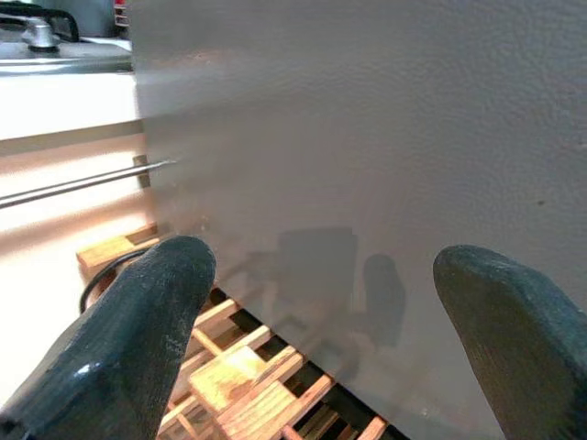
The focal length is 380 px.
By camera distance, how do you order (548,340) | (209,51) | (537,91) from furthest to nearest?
(209,51) > (537,91) > (548,340)

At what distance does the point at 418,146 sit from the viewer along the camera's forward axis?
0.17m

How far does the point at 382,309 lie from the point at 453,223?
0.247 feet

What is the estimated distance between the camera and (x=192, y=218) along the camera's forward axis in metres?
0.34

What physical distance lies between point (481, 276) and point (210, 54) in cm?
22.3

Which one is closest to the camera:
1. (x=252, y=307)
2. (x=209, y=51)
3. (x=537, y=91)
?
(x=537, y=91)

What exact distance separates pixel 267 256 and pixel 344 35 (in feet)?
0.54

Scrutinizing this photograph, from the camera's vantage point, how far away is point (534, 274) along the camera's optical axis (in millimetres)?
75

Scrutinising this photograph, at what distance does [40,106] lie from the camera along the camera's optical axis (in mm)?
300

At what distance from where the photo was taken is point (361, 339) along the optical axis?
0.25 m

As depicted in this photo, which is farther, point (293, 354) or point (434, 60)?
point (293, 354)

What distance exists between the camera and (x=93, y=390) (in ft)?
0.17

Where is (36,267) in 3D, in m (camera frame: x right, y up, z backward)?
(-0.252, -0.045, -0.359)

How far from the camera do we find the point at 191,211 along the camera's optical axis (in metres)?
0.34

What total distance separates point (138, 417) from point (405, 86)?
0.512 ft

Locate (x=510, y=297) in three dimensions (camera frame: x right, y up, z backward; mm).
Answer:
(41, -15, -71)

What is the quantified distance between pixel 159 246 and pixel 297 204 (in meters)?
0.15

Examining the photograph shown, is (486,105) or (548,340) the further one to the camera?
(486,105)

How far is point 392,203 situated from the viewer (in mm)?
191

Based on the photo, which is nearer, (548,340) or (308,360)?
(548,340)

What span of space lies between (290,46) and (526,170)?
5.10 inches

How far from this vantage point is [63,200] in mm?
350

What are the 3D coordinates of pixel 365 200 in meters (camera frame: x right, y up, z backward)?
(0.037, 0.011, -0.202)
